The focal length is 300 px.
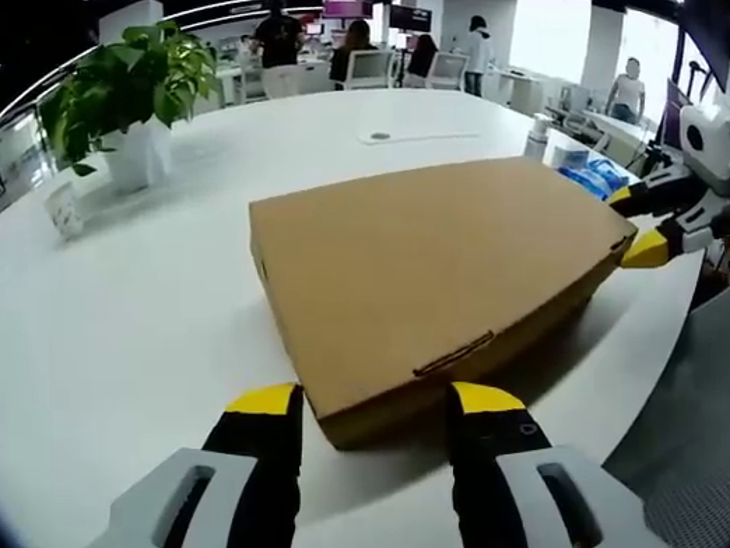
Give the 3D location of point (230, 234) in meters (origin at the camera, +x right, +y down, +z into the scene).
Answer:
(-0.157, -0.044, 0.317)

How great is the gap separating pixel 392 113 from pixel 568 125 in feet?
12.036

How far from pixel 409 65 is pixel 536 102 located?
2.468m

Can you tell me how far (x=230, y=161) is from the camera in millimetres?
474

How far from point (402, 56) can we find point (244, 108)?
3274 mm

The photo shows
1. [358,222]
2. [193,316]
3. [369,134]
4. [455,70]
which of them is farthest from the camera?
[455,70]

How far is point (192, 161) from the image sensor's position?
0.488 m

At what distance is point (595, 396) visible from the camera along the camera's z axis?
6.79 inches

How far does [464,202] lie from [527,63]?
5871 mm

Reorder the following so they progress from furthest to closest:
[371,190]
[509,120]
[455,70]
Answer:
[455,70] → [509,120] → [371,190]

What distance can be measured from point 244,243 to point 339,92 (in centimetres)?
87.9

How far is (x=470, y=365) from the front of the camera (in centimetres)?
12.1

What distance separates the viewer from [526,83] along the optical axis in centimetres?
346.5

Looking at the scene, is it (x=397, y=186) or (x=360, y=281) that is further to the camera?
(x=397, y=186)

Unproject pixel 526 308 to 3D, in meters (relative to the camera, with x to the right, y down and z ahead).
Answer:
(0.075, 0.017, 0.124)

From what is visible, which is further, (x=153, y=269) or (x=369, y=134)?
(x=369, y=134)

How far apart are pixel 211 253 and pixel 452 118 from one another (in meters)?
0.704

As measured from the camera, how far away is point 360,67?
216.0 centimetres

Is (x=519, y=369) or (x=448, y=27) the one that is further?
(x=448, y=27)

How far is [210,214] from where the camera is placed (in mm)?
346

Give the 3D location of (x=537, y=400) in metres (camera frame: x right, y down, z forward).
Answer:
(0.127, 0.097, 0.179)

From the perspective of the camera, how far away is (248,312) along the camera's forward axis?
23.9 cm

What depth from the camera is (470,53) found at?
258.9 cm
